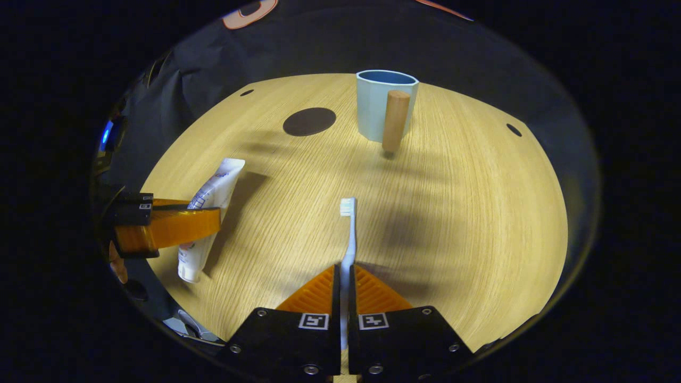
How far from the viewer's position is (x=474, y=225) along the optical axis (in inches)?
6.44

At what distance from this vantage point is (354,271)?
0.425ft

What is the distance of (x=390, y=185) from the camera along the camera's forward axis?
0.203 meters

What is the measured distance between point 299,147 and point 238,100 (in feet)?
1.485

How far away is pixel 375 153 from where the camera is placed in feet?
0.764

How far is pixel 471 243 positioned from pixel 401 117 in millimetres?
181

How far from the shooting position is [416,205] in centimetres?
18.7

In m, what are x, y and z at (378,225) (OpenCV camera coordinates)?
(0.038, 0.035, 0.177)

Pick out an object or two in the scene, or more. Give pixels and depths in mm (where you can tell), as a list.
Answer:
- tube (210, 204): 138 mm
- cup (382, 103)
- white toothbrush (351, 248): 163 mm

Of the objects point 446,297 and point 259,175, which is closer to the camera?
point 446,297

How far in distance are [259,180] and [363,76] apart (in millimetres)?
223

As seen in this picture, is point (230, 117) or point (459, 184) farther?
point (230, 117)

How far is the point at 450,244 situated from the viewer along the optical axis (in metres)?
0.156

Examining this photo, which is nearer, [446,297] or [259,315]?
[259,315]

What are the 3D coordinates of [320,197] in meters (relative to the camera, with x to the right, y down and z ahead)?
(-0.026, 0.001, 0.201)

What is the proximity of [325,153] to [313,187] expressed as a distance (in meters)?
0.067

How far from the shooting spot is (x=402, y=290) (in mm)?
138

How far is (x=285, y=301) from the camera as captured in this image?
3.40 inches
